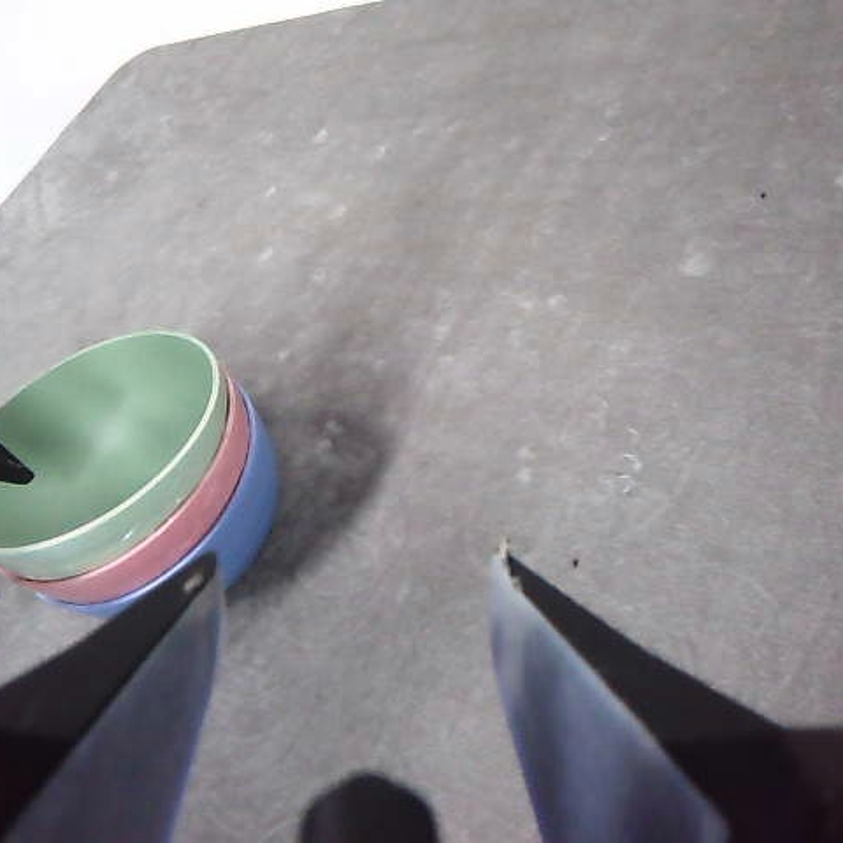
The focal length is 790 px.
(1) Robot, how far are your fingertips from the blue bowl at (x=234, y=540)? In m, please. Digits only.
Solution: 0.270
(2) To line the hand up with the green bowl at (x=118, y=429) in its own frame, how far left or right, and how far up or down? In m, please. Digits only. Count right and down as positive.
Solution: -0.142, 0.105
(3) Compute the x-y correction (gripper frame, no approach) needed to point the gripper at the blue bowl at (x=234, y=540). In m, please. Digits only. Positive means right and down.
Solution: -0.060, 0.127
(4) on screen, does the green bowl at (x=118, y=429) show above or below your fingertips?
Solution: above
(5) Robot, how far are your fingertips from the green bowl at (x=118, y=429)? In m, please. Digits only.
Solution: 0.369
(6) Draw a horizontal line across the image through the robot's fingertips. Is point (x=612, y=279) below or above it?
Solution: above
